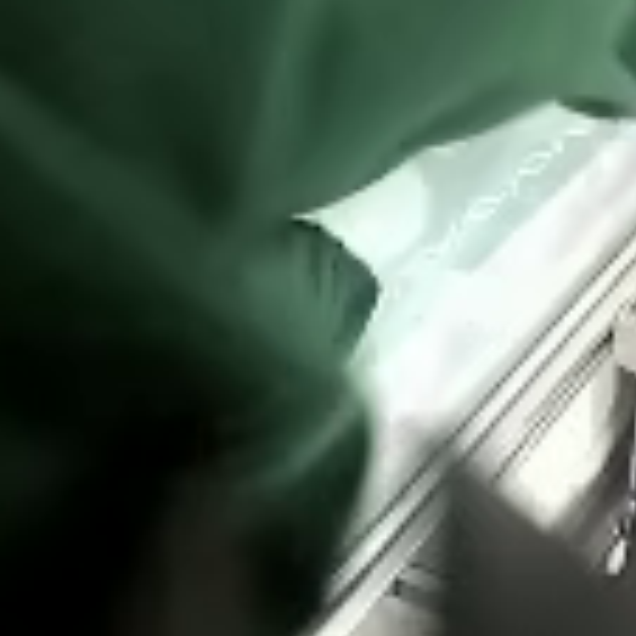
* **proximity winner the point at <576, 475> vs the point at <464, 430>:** point at <464, 430>
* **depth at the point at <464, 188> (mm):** 377
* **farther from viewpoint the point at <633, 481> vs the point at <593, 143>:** point at <633, 481>
